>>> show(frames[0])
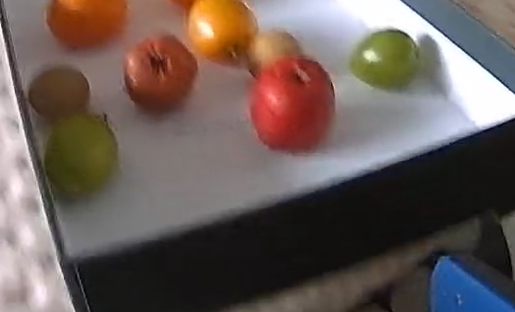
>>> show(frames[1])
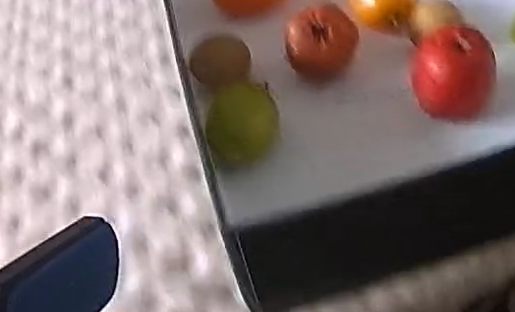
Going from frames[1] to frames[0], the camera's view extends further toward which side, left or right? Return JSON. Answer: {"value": "right"}
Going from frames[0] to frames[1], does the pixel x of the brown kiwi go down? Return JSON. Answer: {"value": "no"}
